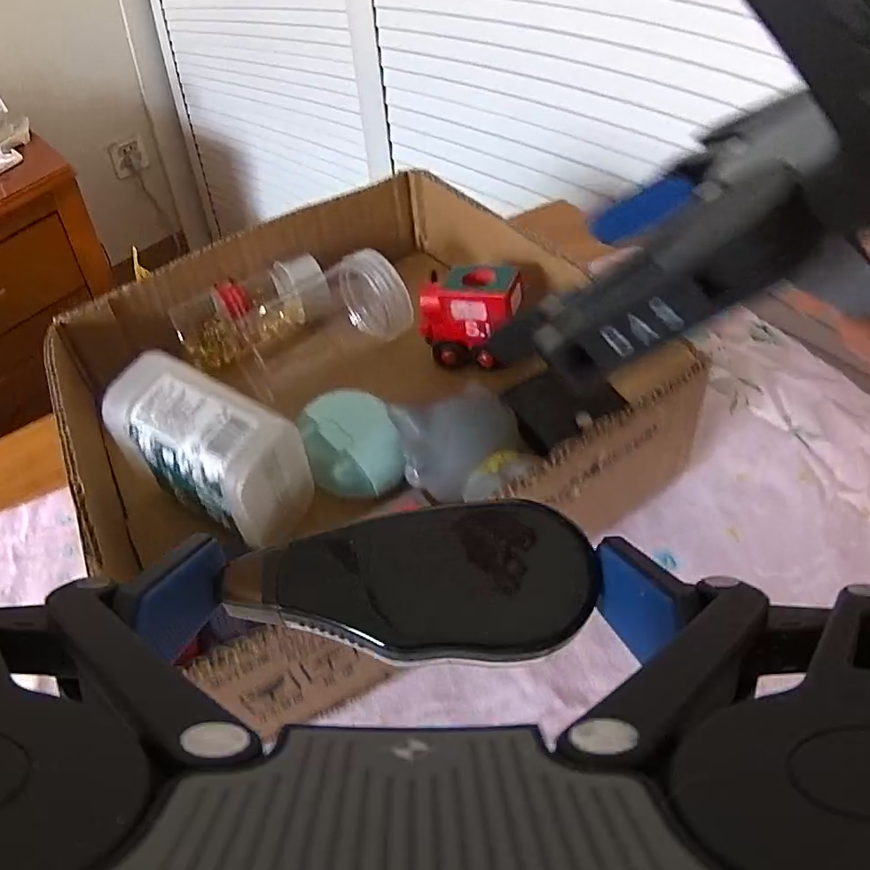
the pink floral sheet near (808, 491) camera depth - 28.6cm
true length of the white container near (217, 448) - 10.2cm
